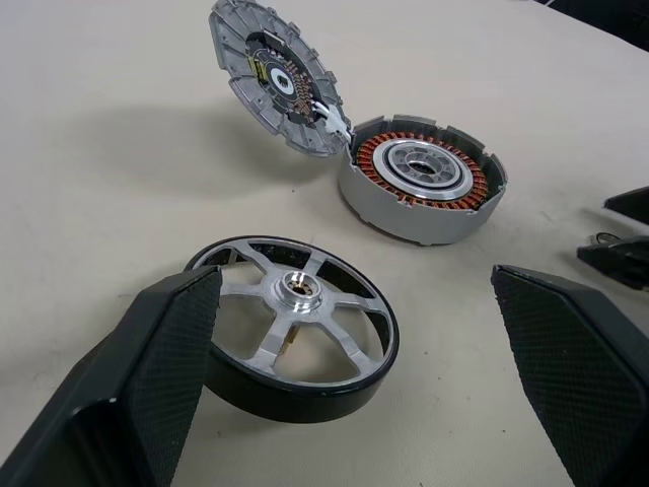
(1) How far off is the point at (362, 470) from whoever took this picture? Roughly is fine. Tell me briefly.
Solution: 5 inches from the camera.
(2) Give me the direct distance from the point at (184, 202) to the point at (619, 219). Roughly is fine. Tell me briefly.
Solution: It comes to 11 inches.
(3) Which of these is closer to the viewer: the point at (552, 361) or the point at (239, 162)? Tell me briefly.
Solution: The point at (552, 361) is closer.
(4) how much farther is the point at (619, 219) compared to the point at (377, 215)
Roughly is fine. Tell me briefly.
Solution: Around 2 inches, I think.
